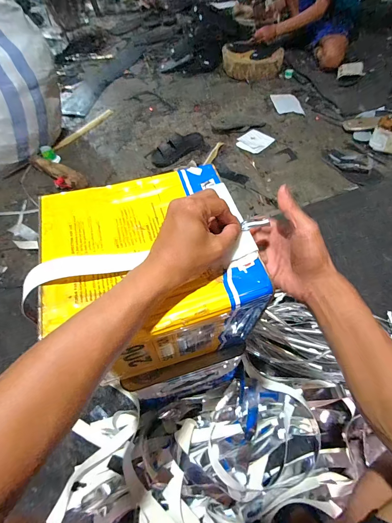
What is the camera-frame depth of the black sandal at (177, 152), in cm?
125.9
